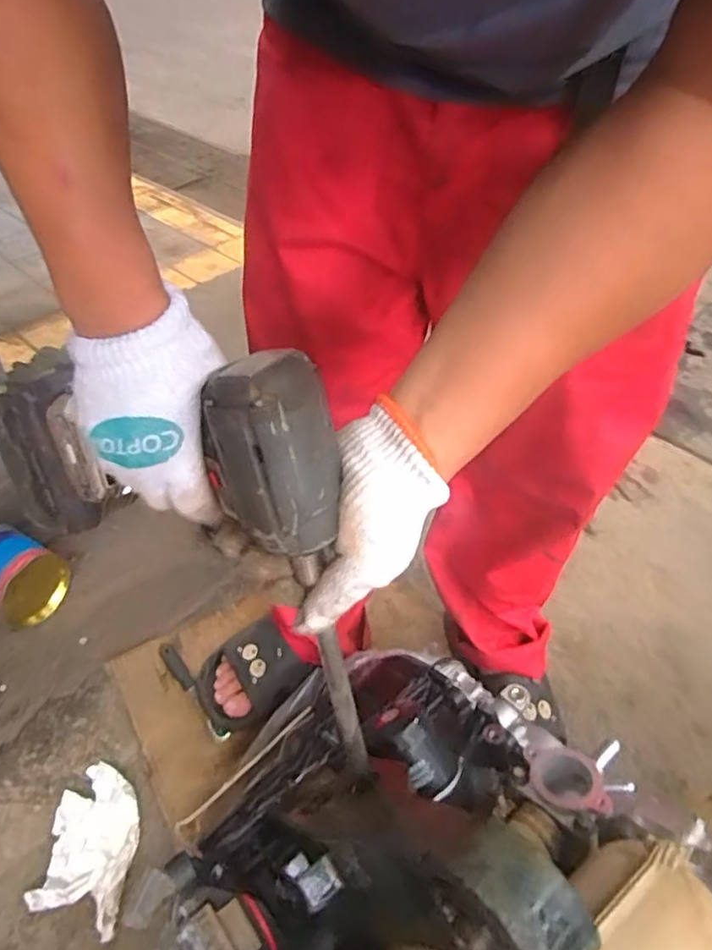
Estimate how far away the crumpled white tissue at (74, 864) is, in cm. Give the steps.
Edges: (100, 761), (42, 913)
Physical span ≈ 19.6 cm
Apparent span = √((100 − 42)² + (913 − 761)²) = 163 px
Focal length ≈ 610 px
Depth = focal length × physical span / apparent span = 610 × 19.6 / 163 = 73.3 cm
